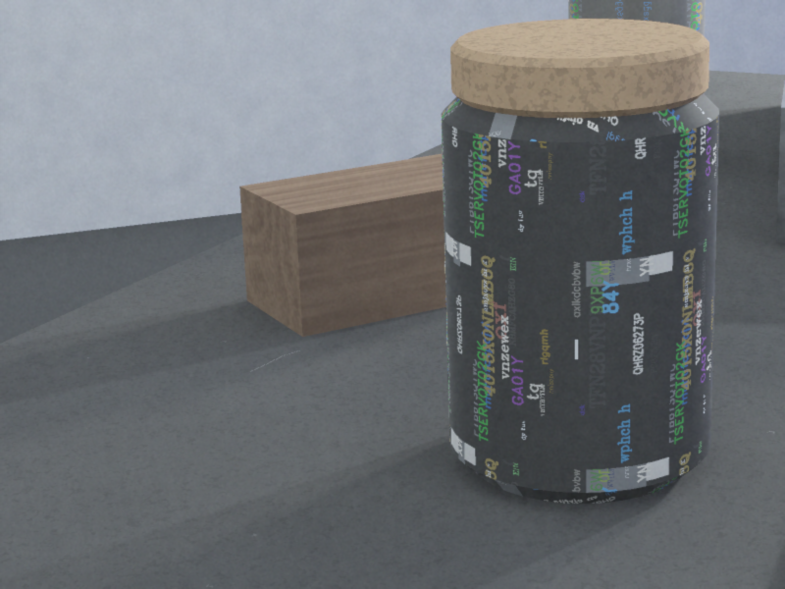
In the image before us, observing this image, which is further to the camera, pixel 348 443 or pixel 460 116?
pixel 348 443

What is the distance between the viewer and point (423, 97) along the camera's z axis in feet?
14.316

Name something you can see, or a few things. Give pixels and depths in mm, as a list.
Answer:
- block (346, 244): 578 mm

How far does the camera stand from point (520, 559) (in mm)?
412

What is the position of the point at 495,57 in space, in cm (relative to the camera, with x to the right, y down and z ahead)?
(2.6, -6.0, 41.3)

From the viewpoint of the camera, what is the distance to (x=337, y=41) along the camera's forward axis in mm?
4247

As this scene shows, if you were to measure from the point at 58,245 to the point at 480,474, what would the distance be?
3.712 m

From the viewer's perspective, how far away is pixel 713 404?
1.657 ft

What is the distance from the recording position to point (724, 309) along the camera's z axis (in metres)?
0.591

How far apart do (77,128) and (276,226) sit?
3.623 m

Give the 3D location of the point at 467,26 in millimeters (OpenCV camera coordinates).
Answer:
(200, -712, 4345)

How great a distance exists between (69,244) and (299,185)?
11.629 ft

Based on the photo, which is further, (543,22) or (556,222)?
(543,22)

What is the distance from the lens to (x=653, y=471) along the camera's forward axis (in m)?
0.436

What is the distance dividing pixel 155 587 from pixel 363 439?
102 millimetres

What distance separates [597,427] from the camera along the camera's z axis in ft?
1.405

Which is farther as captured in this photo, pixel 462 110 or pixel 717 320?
pixel 717 320

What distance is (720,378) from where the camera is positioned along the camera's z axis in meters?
0.526
